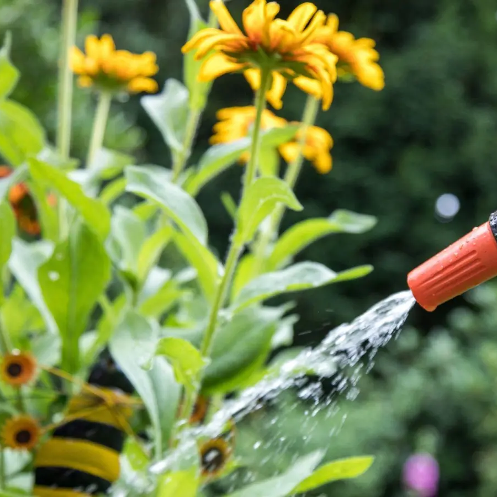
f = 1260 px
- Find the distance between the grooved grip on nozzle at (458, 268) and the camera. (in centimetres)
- Around 68.8 centimeters
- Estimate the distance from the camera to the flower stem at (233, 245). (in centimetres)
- Around 70.7 centimeters
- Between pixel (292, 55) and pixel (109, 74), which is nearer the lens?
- Pixel (292, 55)
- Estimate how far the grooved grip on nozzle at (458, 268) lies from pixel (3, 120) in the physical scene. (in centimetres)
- Around 34.3 centimeters
